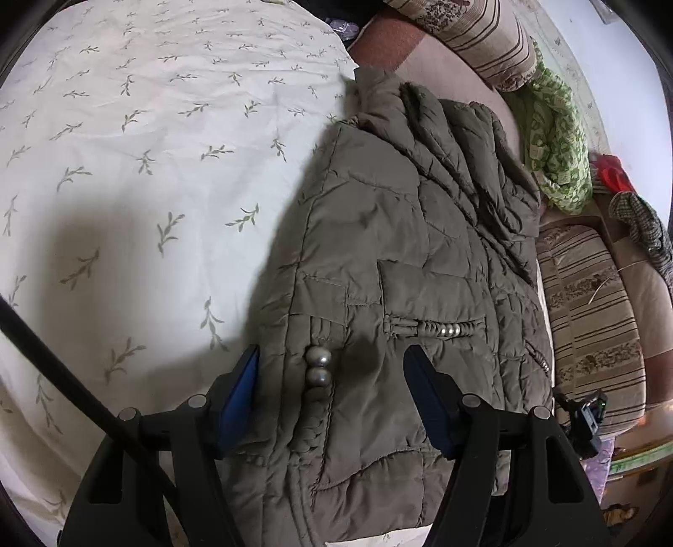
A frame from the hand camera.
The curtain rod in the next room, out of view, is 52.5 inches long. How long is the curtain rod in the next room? 52.5 inches
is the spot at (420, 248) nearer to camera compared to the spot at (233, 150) no
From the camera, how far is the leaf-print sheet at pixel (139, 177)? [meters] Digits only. 0.109
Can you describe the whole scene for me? A puffy, dark grey-brown quilted garment is laid out on a pale sheet printed with small leafy sprigs. Black gripper fingers with blue inner surfaces come in from the bottom edge. Patterned cushions and a bunched green cloth sit towards the upper right, near a white wall.
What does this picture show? A dark grey-brown quilted garment lies on a white sheet with a leaf pattern, with a gripper's two fingers reaching in from the bottom of the view.
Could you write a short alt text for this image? A quilted jacket-like garment spread on a leaf-print sheet in front of a gripper.
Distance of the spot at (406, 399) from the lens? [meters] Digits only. 0.137
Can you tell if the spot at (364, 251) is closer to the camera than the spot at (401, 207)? yes
